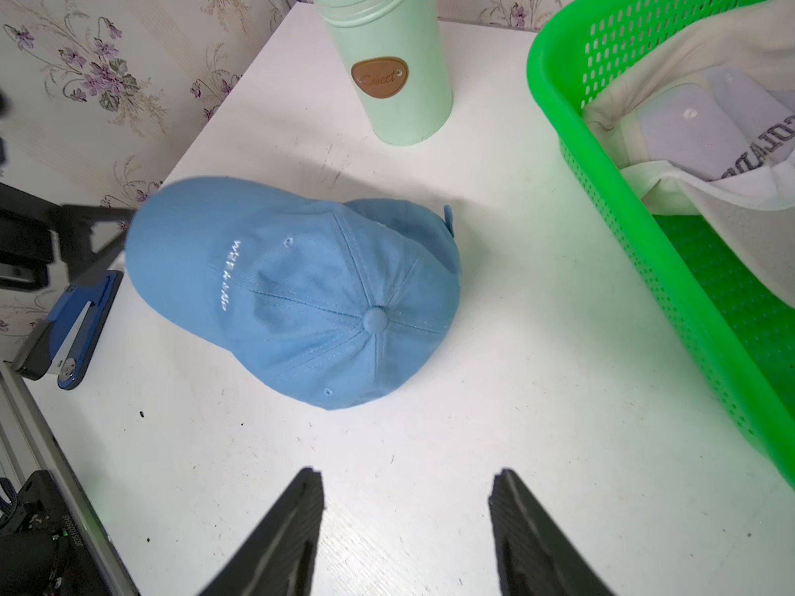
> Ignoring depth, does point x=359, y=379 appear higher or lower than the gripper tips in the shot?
higher
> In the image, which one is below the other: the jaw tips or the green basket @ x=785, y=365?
the jaw tips
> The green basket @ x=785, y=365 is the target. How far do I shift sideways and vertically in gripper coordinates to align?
right: 264 millimeters / down: 54 millimeters
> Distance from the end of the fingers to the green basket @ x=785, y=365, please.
297 millimeters
